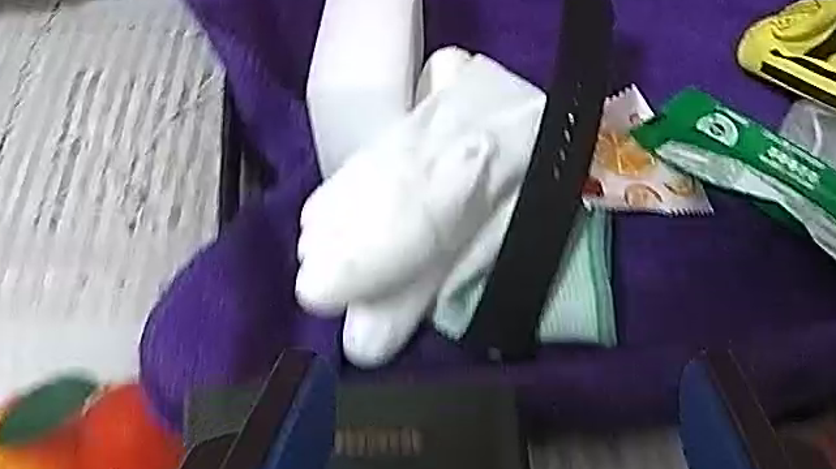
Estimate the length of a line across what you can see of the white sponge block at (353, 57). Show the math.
Actual span: about 3.4 cm
Opposite edges: (313, 49), (420, 71)
Apparent span = sqrt((420 - 313)^2 + (71 - 49)^2) = 109 px
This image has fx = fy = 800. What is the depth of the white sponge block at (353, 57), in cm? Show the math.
Distance = focal length * actual span / apparent span = 800 * 3.4 / 109 = 25.0 cm
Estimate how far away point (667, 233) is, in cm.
27.9
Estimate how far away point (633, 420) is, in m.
0.223
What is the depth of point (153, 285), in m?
0.242
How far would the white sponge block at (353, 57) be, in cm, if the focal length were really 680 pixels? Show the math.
Distance = focal length * actual span / apparent span = 680 * 3.4 / 109 = 21.2 cm
